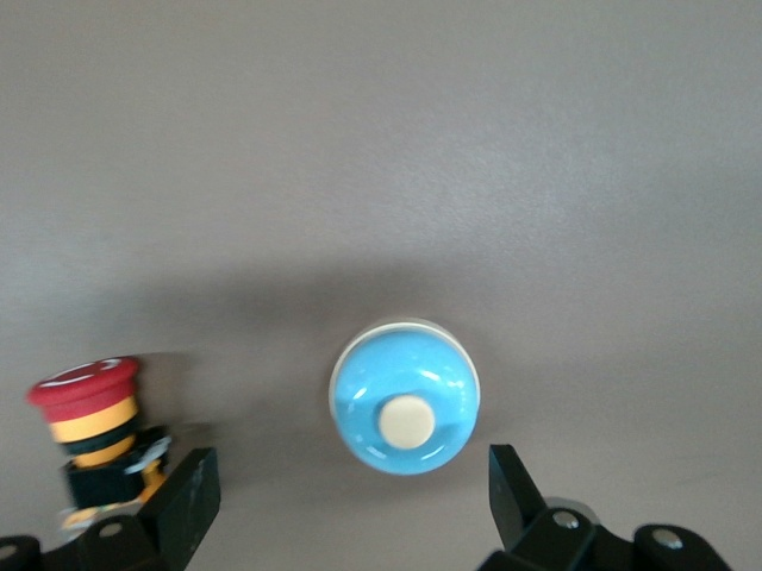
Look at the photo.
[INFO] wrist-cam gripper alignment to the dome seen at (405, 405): Right: 1.9 cm, up: 1.7 cm.
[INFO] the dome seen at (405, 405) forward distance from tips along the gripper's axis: 0.5 cm.
